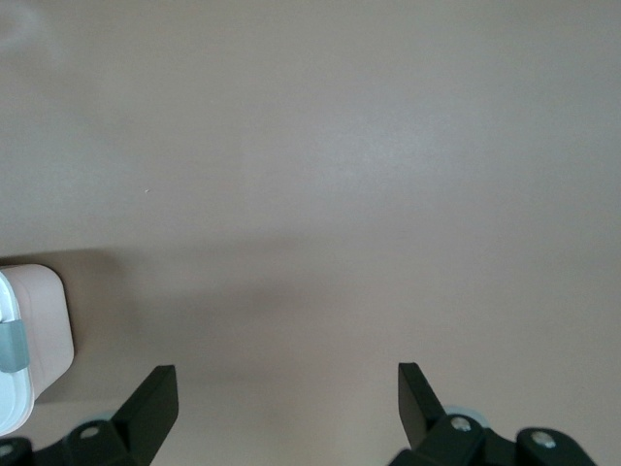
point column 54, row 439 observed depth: 66 centimetres
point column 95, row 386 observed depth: 65 centimetres
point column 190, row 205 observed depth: 61 centimetres
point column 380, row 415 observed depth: 64 centimetres
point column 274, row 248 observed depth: 61 centimetres
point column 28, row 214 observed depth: 61 centimetres
